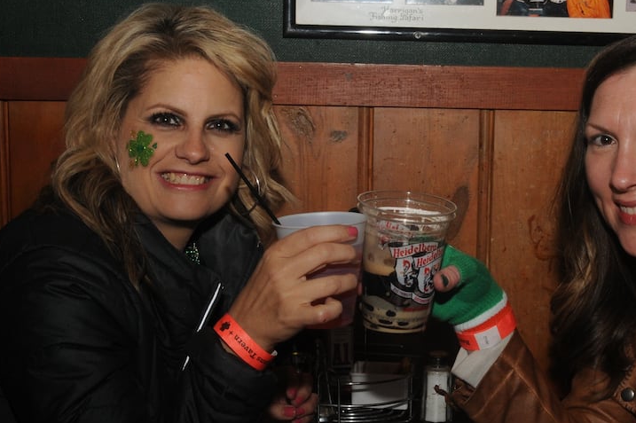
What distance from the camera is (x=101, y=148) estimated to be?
190 centimetres

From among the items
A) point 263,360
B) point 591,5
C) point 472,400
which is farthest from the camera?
point 591,5

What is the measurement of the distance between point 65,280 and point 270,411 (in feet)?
1.79

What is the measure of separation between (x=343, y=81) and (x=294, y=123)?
0.17m

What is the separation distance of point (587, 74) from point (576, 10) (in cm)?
57

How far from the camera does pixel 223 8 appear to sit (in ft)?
7.80

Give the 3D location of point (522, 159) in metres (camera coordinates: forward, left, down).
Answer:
(2.40, -0.54, -0.14)

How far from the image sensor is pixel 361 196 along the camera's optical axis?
1675mm

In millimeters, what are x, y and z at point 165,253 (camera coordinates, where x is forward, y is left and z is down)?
(1794, 286, 78)

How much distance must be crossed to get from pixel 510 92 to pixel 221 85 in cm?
83

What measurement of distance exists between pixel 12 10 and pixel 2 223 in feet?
1.77

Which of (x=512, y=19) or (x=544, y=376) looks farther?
(x=512, y=19)

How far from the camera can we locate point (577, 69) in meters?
2.34

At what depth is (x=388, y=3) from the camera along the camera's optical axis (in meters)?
2.35

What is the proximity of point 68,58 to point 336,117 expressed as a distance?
0.68 metres

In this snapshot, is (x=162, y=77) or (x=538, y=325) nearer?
(x=162, y=77)

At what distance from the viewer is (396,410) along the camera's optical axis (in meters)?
2.03

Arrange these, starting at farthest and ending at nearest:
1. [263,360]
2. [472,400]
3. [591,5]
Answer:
[591,5] > [472,400] > [263,360]

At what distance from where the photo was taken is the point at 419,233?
1.53m

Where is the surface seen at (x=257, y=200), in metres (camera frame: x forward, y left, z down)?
(1.92, 0.12, -0.02)

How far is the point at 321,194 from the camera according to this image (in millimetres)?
2428

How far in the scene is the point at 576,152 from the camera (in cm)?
190
